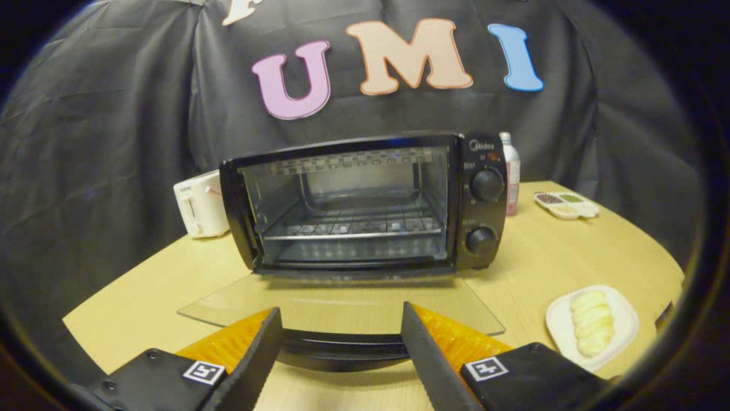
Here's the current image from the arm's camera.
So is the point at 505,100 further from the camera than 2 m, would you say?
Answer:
no
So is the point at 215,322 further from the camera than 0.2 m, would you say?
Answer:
yes
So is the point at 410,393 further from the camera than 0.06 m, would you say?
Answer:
yes
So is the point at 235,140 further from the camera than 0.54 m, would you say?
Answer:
yes
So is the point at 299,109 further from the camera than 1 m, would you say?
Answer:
no
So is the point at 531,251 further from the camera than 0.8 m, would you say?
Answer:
no
